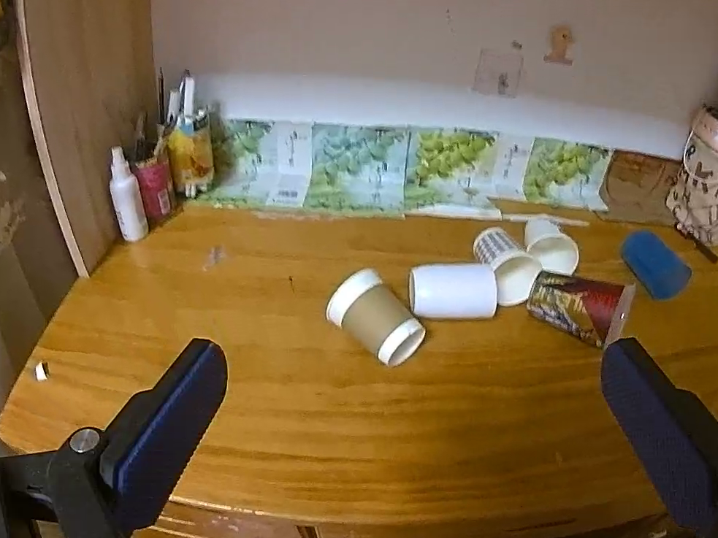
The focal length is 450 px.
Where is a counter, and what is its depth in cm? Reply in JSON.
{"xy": [336, 427], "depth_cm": 37.3}
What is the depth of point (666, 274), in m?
0.540
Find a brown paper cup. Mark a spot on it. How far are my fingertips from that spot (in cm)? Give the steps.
Where the fingertips would meet: pixel (408, 330), depth: about 13.1 cm
Brown paper cup: pixel (376, 315), depth: about 42.6 cm
Ahead = object depth - fingertip depth = 42.6 - 13.1 = 29.5 cm
Right of the fingertips: about -3.1 cm
Down from the fingertips: about 6.3 cm
Distance = sqrt(ahead^2 + right^2 + down^2) = sqrt(29.5^2 + (-3.1)^2 + 6.3^2) = 30.3 cm
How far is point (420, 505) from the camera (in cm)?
31.5
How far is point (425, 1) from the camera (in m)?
0.604
